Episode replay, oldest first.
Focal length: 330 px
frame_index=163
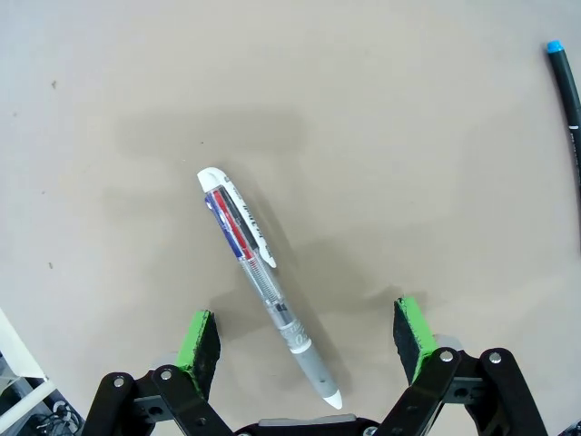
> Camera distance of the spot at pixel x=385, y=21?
Somewhere near 11.8 cm.
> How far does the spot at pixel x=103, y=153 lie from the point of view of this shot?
Roughly 13.2 cm.
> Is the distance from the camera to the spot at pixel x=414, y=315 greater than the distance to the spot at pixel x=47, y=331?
no
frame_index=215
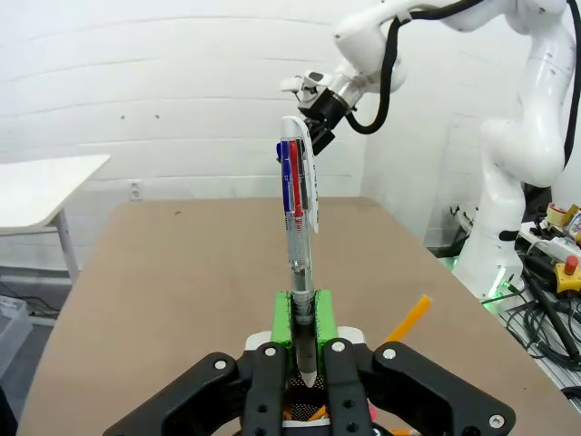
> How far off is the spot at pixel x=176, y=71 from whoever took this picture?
136.8 cm, roughly.
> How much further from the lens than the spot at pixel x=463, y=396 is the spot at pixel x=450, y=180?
179.4 cm farther.
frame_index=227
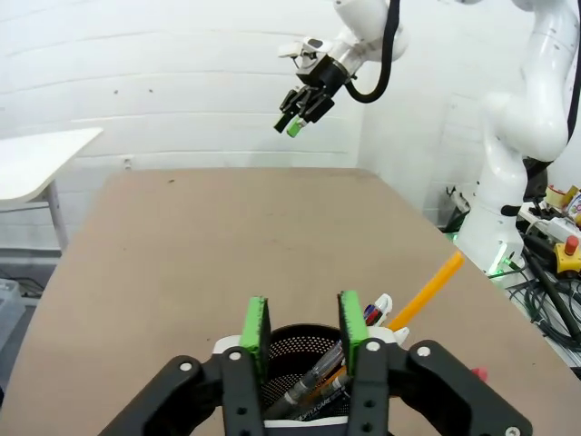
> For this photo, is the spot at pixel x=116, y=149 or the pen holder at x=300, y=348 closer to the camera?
It's the pen holder at x=300, y=348.
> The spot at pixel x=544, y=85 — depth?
Estimated at 42.9 cm.
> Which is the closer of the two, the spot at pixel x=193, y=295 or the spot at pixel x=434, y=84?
The spot at pixel x=193, y=295, by the look of it.
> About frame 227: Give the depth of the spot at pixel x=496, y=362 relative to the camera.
About 27.9 cm.
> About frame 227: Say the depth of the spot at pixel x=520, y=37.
Somewhere near 155.6 cm.
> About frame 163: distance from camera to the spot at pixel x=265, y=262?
It's 13.7 cm away.
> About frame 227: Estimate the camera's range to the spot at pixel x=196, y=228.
It's about 46.8 cm away.
